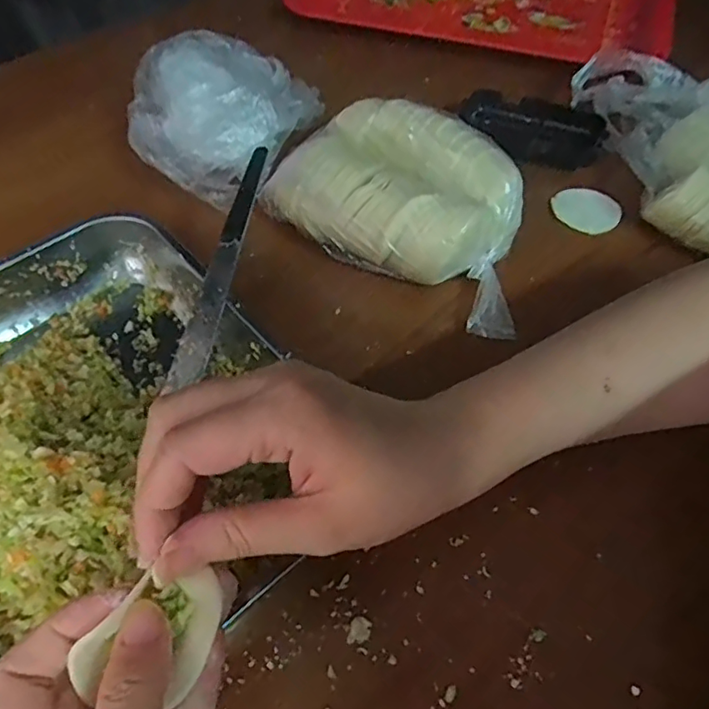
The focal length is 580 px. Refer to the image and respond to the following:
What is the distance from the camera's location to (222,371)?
0.34 metres

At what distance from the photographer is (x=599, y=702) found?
25.3 centimetres

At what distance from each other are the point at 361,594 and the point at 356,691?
0.133 feet

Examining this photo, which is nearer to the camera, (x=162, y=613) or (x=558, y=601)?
(x=162, y=613)

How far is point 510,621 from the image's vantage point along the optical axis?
0.27 m

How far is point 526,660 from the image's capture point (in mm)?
262

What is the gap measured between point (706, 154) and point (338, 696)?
41.8 centimetres

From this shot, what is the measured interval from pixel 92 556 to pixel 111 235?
0.21m

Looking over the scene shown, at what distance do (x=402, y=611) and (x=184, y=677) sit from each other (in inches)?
4.45

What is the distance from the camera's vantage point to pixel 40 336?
35.5 centimetres

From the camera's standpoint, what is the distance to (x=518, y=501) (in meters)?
0.30

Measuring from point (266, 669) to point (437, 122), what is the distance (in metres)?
0.34

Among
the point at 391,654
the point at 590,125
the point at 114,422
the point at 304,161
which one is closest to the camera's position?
the point at 391,654

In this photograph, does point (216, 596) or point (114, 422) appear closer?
point (216, 596)

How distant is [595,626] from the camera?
27.0cm

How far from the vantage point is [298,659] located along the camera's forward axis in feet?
0.85

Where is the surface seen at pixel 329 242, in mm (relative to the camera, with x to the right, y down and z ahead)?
(-17, -75, 386)

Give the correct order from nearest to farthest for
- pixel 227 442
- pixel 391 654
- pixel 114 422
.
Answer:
pixel 227 442, pixel 391 654, pixel 114 422

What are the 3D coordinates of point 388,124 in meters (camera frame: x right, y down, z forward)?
(0.024, -0.160, 0.401)

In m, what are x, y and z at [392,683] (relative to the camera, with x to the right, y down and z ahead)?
(0.017, 0.145, 0.256)

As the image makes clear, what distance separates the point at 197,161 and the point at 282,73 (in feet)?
0.36

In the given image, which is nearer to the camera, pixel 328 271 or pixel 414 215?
pixel 414 215

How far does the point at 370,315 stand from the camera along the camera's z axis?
375mm
